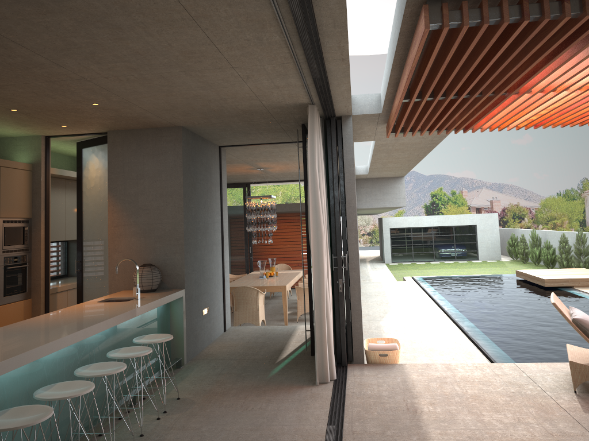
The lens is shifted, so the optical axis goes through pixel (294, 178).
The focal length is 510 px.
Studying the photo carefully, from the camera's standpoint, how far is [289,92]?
502 cm

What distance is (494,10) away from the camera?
296 centimetres

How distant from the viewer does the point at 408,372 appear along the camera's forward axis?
555 cm

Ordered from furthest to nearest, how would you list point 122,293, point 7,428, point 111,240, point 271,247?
point 271,247 > point 111,240 > point 122,293 > point 7,428

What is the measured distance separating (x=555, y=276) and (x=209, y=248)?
10.7 metres

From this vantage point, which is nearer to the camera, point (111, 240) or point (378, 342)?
point (111, 240)

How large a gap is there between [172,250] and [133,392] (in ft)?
6.21

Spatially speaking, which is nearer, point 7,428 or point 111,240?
point 7,428

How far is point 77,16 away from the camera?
306 cm

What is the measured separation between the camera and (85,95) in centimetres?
482

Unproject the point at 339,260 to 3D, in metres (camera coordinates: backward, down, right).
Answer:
(-5.92, 0.97, 0.53)

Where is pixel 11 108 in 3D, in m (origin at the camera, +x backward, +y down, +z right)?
(-5.24, -0.71, -2.92)

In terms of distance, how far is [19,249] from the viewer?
20.9 ft

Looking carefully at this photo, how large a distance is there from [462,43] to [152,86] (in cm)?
271

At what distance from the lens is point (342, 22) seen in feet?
10.9

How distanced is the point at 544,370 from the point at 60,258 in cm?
733

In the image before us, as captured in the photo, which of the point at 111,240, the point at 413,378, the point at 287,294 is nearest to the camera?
the point at 413,378

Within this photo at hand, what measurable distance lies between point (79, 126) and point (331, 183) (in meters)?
3.18

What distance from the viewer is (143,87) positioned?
465 centimetres

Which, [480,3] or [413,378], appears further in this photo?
[413,378]

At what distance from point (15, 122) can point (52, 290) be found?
97.0 inches

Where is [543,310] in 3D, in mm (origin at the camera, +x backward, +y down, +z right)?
(-10414, 2718, 5109)

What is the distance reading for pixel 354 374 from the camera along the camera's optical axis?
5.56 metres
